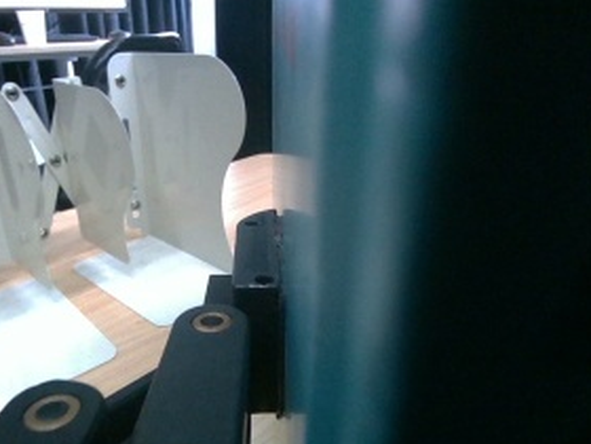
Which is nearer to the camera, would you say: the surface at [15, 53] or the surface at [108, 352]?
the surface at [108, 352]
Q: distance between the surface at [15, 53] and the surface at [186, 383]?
156.2cm
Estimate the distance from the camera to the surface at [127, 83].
38.5cm
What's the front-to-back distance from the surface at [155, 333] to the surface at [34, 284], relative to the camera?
4.8cm
